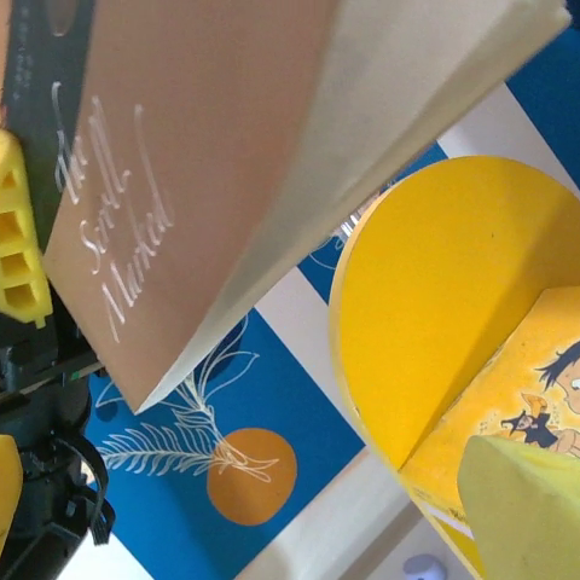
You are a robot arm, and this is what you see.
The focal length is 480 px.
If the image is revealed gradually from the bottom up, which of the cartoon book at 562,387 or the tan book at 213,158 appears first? the cartoon book
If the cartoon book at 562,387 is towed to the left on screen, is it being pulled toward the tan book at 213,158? yes
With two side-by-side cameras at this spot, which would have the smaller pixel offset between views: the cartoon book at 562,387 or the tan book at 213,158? the cartoon book
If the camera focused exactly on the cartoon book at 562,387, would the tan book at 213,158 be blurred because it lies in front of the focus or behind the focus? in front of the focus
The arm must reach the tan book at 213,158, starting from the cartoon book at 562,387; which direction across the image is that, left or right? left
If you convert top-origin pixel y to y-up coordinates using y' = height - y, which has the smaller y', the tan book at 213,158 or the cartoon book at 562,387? the cartoon book
